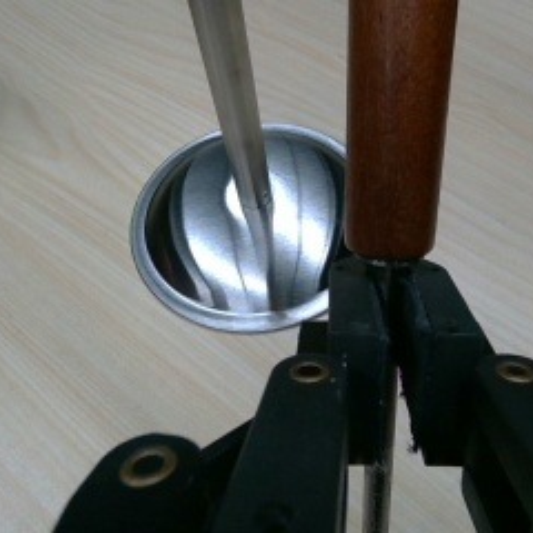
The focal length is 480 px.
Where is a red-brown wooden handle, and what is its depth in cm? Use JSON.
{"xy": [403, 29], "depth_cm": 7.6}
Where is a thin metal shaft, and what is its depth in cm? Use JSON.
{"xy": [216, 58], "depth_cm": 18.4}
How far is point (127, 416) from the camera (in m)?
0.23
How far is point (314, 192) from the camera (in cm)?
28.8
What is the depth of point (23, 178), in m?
0.30
